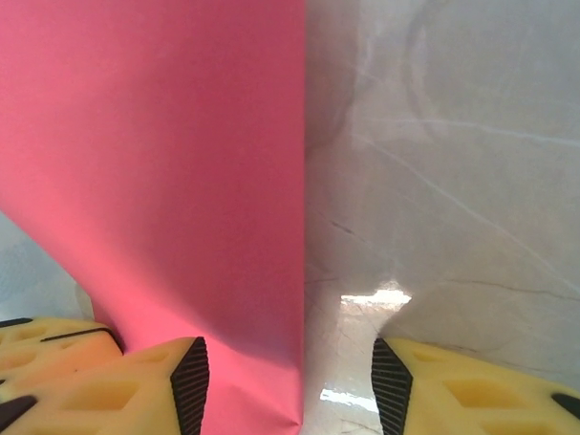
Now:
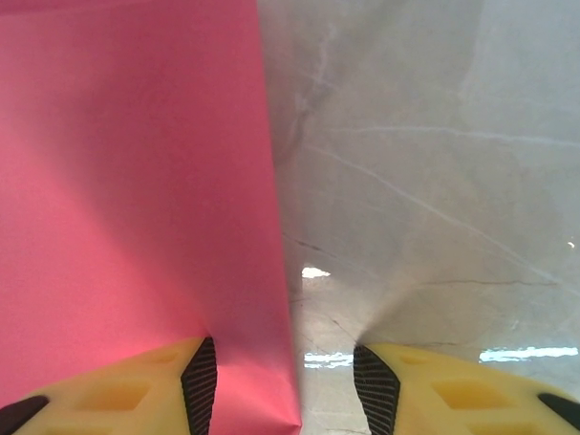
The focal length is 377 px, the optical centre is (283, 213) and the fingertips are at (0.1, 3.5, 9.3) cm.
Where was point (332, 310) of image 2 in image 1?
[358, 295]
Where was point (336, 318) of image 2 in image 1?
[361, 304]
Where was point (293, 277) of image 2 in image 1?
[324, 257]
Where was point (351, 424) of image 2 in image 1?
[364, 418]
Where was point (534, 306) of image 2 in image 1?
[564, 322]
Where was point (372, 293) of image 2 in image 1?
[397, 283]
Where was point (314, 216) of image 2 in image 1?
[349, 199]
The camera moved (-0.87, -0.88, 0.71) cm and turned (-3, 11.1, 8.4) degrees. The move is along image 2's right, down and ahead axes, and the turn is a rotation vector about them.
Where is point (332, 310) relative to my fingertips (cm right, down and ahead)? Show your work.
Same point in image 1: (358, 295)
Lens distortion: small
With the camera's turn undone = (358, 295) rotated by (3, -11.1, -8.4) degrees = (293, 267)
Shift in y = 267 - 310 = -43 px
Pixels from centre = 267 - 213 = 54 px
Depth = (focal length * move down - pixels from centre * move ahead) / shift = (377 * (-0.88) - 54 * 0.71) / (-43) = (-331.76 - 38.34) / (-43) = -370.1 / (-43) = 8.6 cm
Right of the camera = (x - centre x) * depth / focal length = (332 - 283) * 8.6 / 377 = 1.1 cm
Down from the camera = (y - centre y) * depth / focal length = (310 - 213) * 8.6 / 377 = 2.2 cm
From the fingertips = (right, down, depth) - fingertips = (1.1, 2.2, 8.6) - (0.1, 3.5, 9.3) = (1.0, -1.3, -0.7) cm
Would the fingertips close on that exact spot? maybe
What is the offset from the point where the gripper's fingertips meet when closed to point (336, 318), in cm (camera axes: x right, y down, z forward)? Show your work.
Same point in image 1: (361, 304)
Lens distortion: small
With the camera's turn undone = (361, 304) rotated by (3, -11.1, -8.4) degrees = (297, 275)
Shift in y = 275 - 318 = -43 px
Pixels from centre = 275 - 213 = 62 px
Depth = (focal length * move down - pixels from centre * move ahead) / shift = (377 * (-0.88) - 62 * 0.71) / (-43) = (-331.76 - 44.02) / (-43) = -375.78 / (-43) = 8.7 cm
Right of the camera = (x - centre x) * depth / focal length = (336 - 283) * 8.7 / 377 = 1.2 cm
Down from the camera = (y - centre y) * depth / focal length = (318 - 213) * 8.7 / 377 = 2.4 cm
From the fingertips = (right, down, depth) - fingertips = (1.2, 2.4, 8.7) - (0.1, 3.5, 9.3) = (1.1, -1.1, -0.6) cm
Would the fingertips close on that exact spot? maybe
